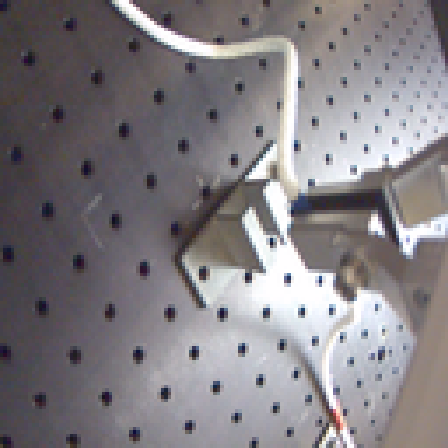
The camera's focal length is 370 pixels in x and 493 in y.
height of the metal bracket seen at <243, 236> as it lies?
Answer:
It stands 0.029 m high.
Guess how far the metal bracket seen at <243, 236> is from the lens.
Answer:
Looks like 0.195 m.
